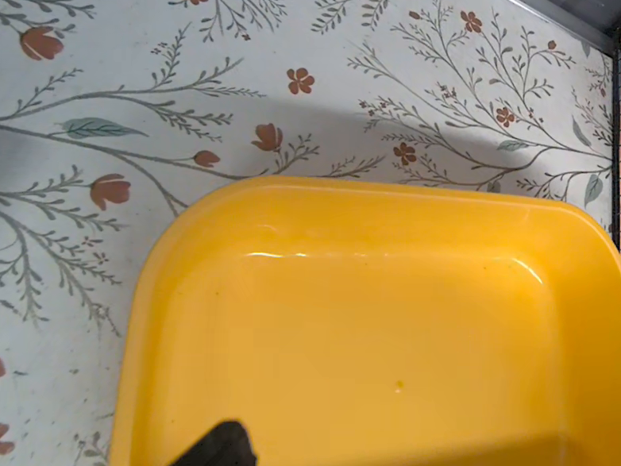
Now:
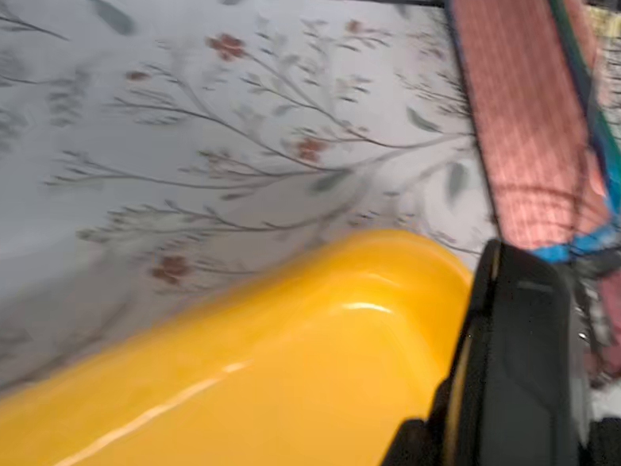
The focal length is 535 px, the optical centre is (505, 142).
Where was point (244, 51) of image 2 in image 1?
[480, 30]
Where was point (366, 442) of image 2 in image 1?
[497, 339]
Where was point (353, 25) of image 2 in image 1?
[551, 44]
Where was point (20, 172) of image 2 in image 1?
[337, 45]
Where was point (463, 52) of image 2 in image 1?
[620, 98]
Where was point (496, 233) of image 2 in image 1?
[613, 241]
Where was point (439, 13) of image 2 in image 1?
[610, 63]
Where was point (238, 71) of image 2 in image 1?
[474, 41]
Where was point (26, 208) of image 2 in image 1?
[335, 70]
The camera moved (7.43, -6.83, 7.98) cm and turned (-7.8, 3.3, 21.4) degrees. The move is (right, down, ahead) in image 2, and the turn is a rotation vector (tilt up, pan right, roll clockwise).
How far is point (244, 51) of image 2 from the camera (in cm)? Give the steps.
Same point in image 1: (480, 30)
Lens distortion: small, but non-square pixels can throw off triangulation
Depth by eye ≈ 31.9 cm
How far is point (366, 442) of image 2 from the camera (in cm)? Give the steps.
Same point in image 1: (497, 339)
Lens distortion: small, but non-square pixels can throw off triangulation
Depth by eye ≈ 25.3 cm
